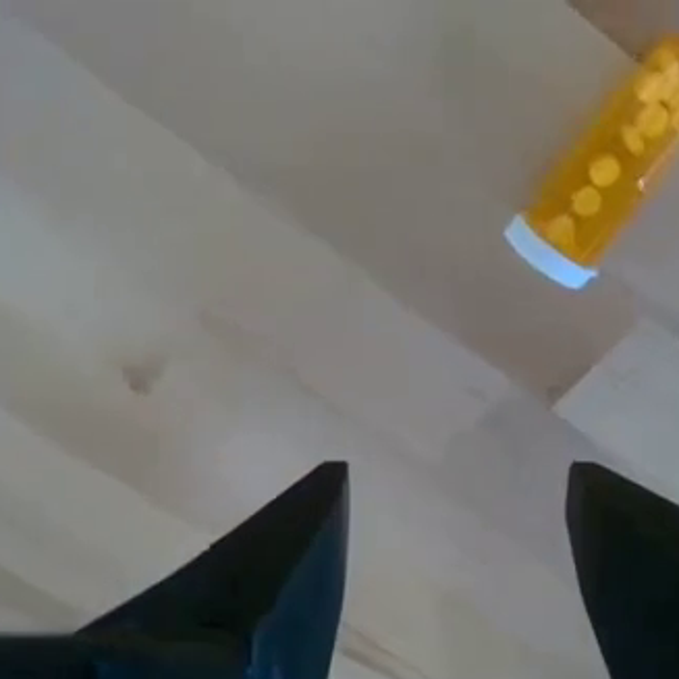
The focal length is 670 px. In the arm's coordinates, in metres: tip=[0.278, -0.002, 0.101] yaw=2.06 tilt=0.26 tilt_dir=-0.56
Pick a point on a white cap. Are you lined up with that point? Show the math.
White cap: pixel (567, 273)
Going straight down, the gripper lands at: (520, 269)
Offset right in the picture ≈ 0.013 m
Offset up in the picture ≈ 0.002 m
Picture right, in the arm's axes = (cos(yaw), sin(yaw)) = (cos(2.06), sin(2.06)) = (-0.470, 0.883)
Picture up, in the arm's axes = (-sin(yaw), cos(yaw)) = (-0.883, -0.470)
Move = offset right · picture right + offset up · picture up = 0.013 · (-0.470, 0.883) + 0.002 · (-0.883, -0.470) = (-0.008, 0.011) m
New position = tip + move = (0.278, -0.002) + (-0.008, 0.011) = (0.270, 0.009) m
Distance to move = √((-0.008)² + 0.011²) = 0.014 m
Lined up (within 0.02 m)? 0.014 < 0.02, so yes
